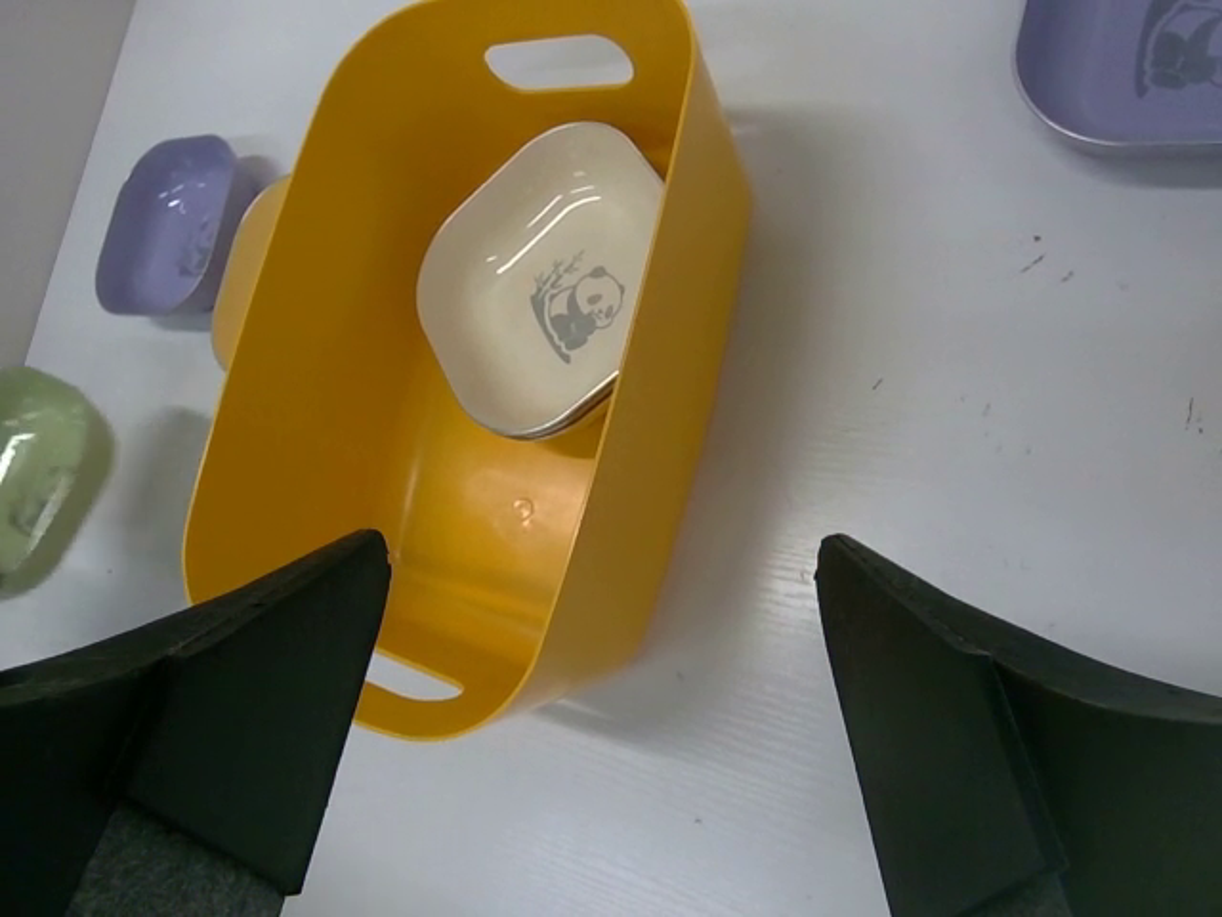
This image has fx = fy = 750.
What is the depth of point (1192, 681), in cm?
26.6
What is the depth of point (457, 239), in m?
0.390
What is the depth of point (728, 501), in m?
0.356
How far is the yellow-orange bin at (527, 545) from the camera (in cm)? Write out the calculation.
Actual span ≈ 22.6 cm
Edges: (256, 288), (706, 416)
Span in the image = √((706 − 256)² + (416 − 288)²) = 468 px
Distance from the camera = focal length × actual span / span in the image = 750 × 22.6 / 468 = 36.2 cm
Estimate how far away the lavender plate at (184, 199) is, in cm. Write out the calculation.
Actual span ≈ 14.8 cm
Edges: (141, 313), (209, 136)
Span in the image = √((209 − 141)² + (313 − 136)²) = 190 px
Distance from the camera = focal length × actual span / span in the image = 750 × 14.8 / 190 = 58.4 cm
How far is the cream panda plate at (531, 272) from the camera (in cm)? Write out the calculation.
Actual span ≈ 15.2 cm
Edges: (491, 428), (571, 125)
Span in the image = √((571 − 491)² + (428 − 125)²) = 313 px
Distance from the camera = focal length × actual span / span in the image = 750 × 15.2 / 313 = 36.4 cm
